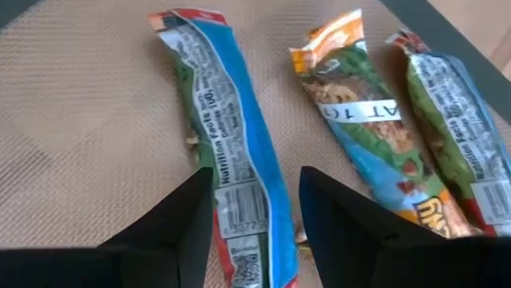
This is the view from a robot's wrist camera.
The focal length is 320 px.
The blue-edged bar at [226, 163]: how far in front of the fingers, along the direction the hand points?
1.2 cm.
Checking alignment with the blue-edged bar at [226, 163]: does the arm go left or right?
Left.
